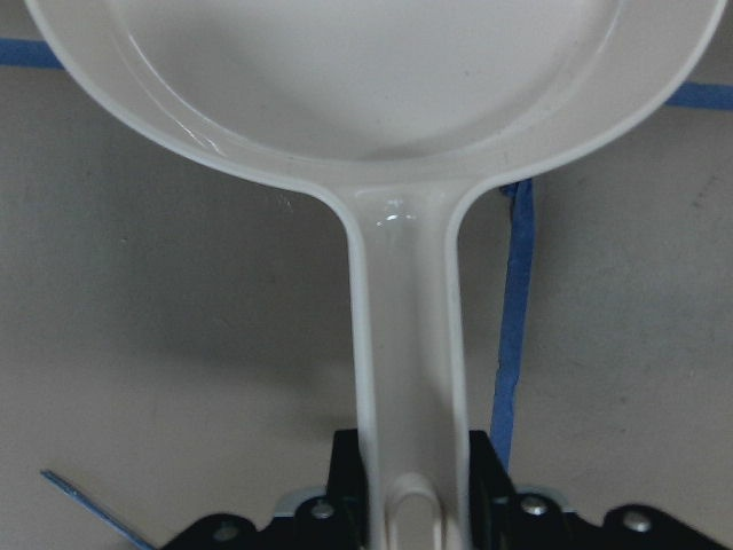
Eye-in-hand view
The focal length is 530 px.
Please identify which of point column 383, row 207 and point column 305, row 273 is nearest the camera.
point column 383, row 207
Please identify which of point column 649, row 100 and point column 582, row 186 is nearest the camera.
point column 649, row 100
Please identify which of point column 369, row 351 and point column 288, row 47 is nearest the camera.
point column 369, row 351
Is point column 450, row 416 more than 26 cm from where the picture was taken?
No
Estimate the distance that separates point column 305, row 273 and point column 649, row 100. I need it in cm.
13.8
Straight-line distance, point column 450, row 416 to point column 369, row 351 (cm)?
2.8
